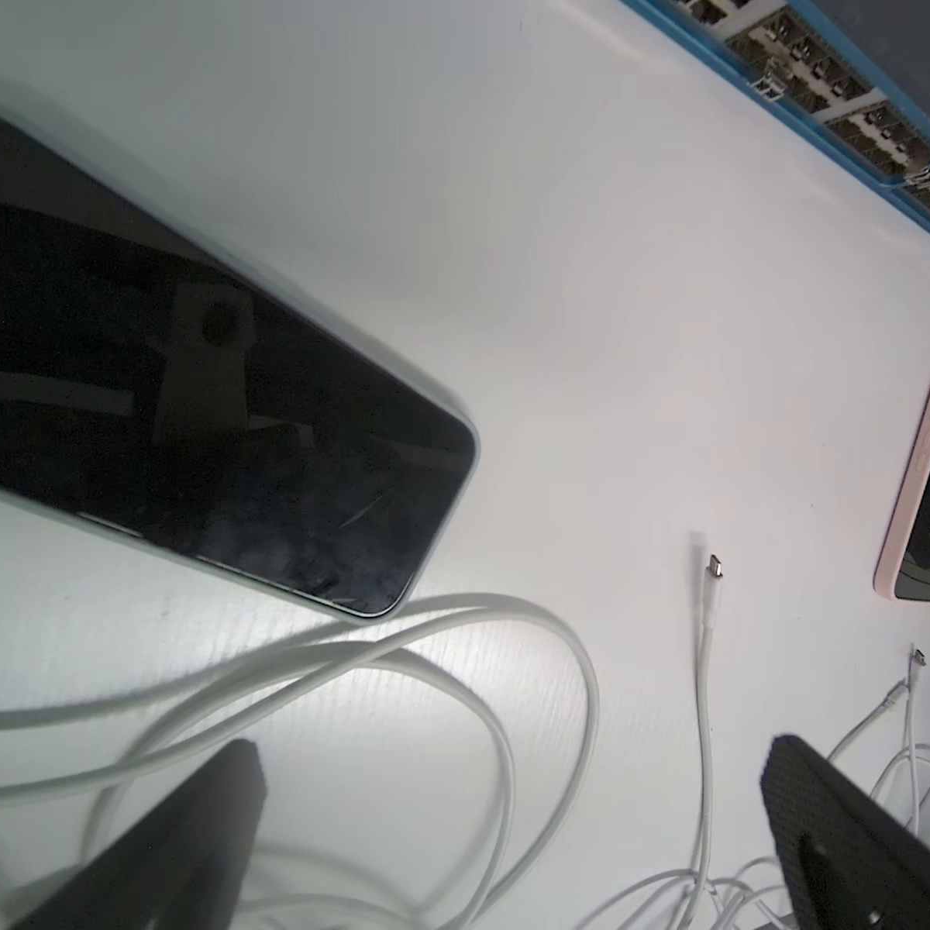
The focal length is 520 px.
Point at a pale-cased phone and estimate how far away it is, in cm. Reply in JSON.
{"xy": [122, 362], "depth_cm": 12.9}
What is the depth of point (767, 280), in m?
0.242
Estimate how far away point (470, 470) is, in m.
0.178
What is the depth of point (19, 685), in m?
0.134
